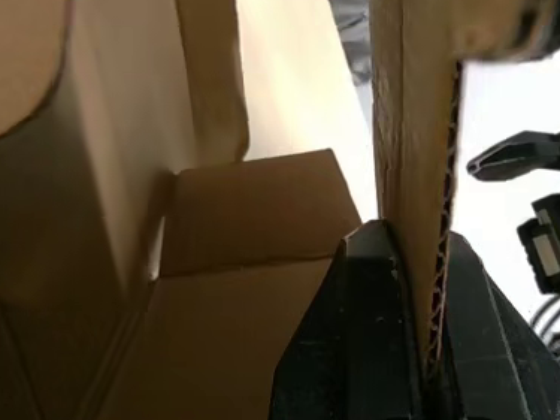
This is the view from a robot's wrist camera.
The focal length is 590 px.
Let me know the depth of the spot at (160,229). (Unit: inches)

roughly 7.3 inches

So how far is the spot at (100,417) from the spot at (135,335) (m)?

roughly 0.024 meters

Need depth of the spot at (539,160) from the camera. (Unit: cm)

roughly 27.4 centimeters

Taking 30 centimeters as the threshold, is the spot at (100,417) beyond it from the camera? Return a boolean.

false

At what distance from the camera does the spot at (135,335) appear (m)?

roughly 0.139 meters

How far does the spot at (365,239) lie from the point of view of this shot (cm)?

roughly 8.2 centimeters

